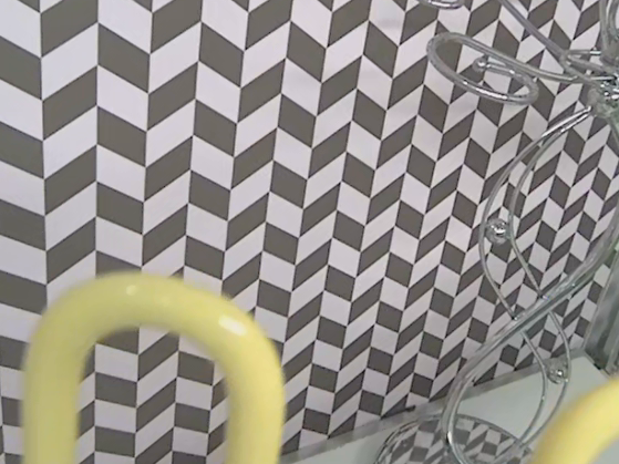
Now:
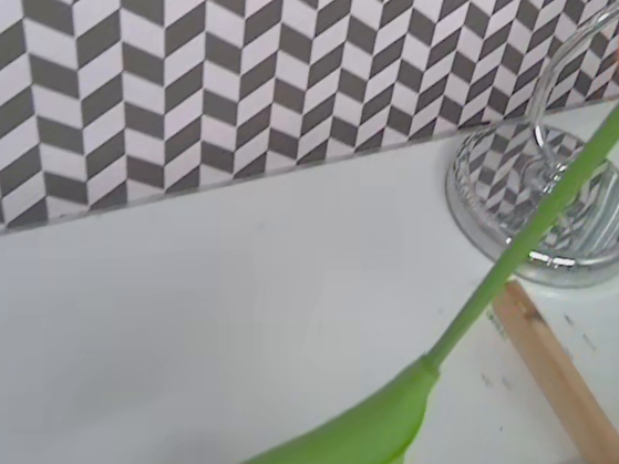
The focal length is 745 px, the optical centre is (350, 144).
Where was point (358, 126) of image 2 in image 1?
hidden
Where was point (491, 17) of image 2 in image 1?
[405, 312]
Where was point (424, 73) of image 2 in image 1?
[340, 374]
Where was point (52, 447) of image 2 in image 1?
out of view
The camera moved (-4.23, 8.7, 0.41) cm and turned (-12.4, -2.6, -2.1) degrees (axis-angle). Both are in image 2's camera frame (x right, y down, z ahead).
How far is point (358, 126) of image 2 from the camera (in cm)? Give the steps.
In image 1: hidden, so can't triangulate
Estimated depth: about 56.3 cm
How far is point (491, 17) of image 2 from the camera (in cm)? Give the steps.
In image 1: (405, 312)
Lens distortion: small, but non-square pixels can throw off triangulation
Estimated depth: about 55.9 cm
